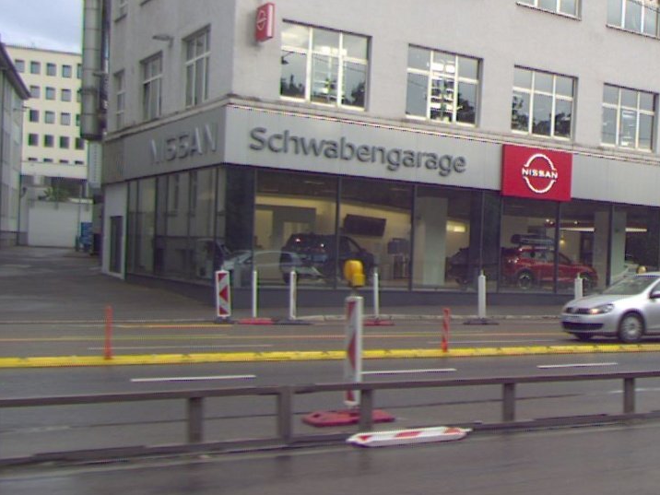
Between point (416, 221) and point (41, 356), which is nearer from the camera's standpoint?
point (41, 356)

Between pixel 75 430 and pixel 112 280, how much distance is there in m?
28.0

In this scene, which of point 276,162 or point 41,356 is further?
point 276,162

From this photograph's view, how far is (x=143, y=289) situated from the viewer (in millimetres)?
31470

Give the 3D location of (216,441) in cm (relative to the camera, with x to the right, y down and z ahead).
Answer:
(-91, 154, 773)

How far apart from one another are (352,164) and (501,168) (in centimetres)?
555

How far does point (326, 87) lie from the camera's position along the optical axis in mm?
29097

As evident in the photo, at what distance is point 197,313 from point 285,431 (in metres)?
17.1

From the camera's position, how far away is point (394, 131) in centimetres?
2866

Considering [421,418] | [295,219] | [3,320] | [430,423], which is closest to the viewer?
[430,423]

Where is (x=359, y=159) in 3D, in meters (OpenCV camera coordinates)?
(0.97, -2.60, 28.21)

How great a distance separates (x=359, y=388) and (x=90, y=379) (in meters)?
4.71

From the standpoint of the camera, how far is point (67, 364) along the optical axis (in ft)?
41.3

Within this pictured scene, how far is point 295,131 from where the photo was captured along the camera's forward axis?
27.4m

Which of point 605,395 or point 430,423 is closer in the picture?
point 430,423

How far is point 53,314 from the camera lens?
78.3ft

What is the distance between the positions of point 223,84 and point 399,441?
799 inches

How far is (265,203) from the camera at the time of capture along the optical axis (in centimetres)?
3463

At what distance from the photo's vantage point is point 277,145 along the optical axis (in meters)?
27.1

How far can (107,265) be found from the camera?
39.4 metres

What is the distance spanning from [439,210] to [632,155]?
7752 mm

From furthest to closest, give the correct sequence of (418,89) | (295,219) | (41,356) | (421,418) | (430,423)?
(295,219) > (418,89) > (41,356) > (421,418) > (430,423)

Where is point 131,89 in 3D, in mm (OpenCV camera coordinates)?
(-7214, -5622, 36031)
